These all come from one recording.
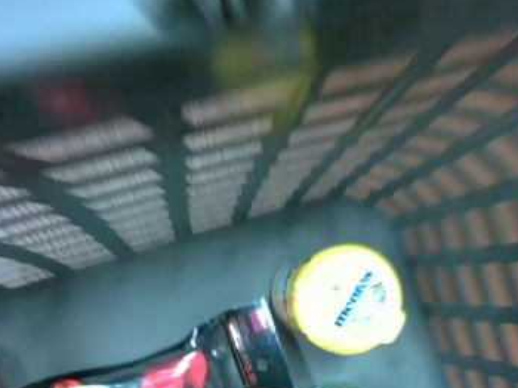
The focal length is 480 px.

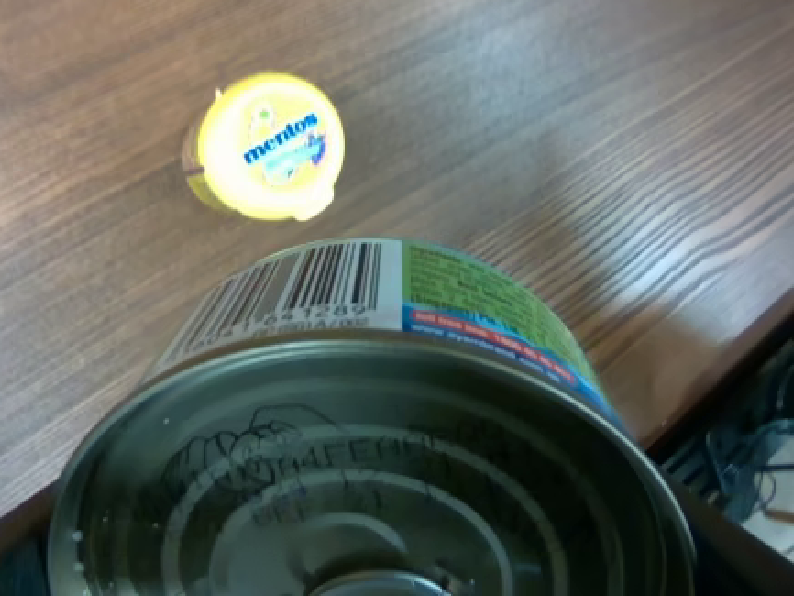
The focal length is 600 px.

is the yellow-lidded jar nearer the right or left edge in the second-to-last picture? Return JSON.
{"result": "right"}

